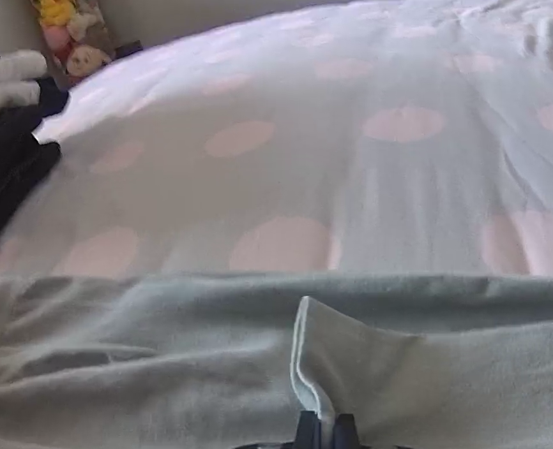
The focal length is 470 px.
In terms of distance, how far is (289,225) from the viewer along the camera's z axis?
317 mm

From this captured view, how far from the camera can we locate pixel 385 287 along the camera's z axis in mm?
213

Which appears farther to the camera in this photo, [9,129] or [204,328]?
[9,129]

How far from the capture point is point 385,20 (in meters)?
0.757

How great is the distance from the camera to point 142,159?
1.591ft

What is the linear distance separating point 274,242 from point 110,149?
326mm

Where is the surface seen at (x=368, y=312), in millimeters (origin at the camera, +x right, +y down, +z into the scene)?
(42, 40, 212)

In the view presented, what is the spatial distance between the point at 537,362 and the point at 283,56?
591 millimetres

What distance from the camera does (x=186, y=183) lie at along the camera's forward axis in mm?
409

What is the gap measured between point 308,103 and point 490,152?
0.211 meters

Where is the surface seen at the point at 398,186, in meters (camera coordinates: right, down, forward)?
(0.084, -0.028, 0.324)

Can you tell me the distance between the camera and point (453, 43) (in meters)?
0.582

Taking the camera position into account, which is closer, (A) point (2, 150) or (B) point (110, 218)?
(B) point (110, 218)

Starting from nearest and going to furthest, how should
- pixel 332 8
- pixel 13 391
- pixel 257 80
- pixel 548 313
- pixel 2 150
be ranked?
pixel 548 313
pixel 13 391
pixel 2 150
pixel 257 80
pixel 332 8

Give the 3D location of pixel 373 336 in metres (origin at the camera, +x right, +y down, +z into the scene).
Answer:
(0.036, 0.042, 0.173)

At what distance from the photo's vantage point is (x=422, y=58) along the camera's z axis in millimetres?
541

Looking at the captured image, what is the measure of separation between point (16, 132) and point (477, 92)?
52.0cm

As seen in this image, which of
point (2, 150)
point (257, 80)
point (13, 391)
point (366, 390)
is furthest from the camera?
point (257, 80)

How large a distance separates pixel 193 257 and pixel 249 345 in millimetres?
112

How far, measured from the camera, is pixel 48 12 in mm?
1738

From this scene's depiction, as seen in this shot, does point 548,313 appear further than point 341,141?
No

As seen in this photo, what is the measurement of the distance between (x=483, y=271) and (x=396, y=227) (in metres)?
0.065

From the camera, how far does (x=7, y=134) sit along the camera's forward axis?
0.509 meters
